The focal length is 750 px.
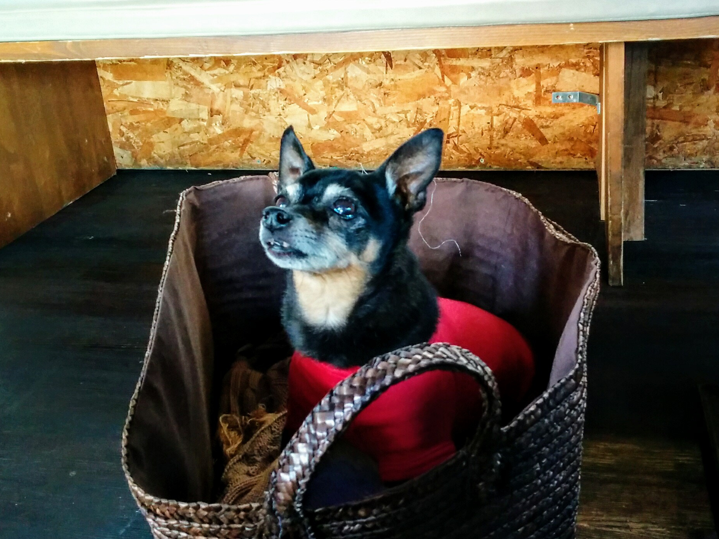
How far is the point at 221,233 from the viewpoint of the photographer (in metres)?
1.33

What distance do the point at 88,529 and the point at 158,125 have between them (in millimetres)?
1713

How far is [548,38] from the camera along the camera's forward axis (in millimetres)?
1387

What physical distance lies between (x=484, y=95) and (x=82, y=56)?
1.19 metres

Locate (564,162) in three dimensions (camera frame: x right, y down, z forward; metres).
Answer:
(0.64, -0.33, 2.31)

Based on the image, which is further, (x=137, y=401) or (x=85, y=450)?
(x=85, y=450)

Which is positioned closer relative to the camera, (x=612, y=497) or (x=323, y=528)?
(x=323, y=528)

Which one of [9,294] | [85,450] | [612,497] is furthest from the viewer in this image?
[9,294]

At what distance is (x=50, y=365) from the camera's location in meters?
1.52

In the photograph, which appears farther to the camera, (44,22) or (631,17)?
(44,22)

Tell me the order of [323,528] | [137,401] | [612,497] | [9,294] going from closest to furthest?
[323,528] → [137,401] → [612,497] → [9,294]

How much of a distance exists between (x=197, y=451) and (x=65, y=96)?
65.9 inches

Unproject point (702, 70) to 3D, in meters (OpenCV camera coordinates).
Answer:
(0.99, -0.58, 2.13)

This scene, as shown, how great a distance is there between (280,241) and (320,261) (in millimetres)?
61

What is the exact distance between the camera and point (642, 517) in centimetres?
103

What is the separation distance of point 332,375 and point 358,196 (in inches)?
9.5

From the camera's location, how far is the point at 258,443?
3.88ft

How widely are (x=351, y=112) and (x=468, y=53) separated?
0.41 meters

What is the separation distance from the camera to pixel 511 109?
2284mm

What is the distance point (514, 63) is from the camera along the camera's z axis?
7.30ft

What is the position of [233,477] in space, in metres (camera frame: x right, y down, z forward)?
(-0.19, 0.31, 1.12)

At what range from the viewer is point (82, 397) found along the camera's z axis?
4.62ft

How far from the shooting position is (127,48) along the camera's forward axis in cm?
160
